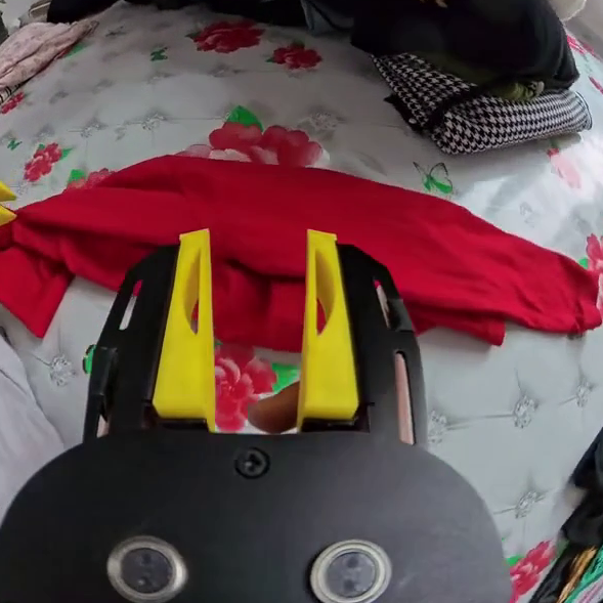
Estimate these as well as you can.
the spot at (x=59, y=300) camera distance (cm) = 22.9
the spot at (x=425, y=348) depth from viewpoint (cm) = 25.0
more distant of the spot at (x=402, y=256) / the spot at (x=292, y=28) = spot at (x=292, y=28)
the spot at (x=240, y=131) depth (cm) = 29.3
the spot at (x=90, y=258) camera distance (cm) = 22.7
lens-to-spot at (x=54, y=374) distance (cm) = 21.3
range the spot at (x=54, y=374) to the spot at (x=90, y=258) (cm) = 12.5
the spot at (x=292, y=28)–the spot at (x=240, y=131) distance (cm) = 29.3
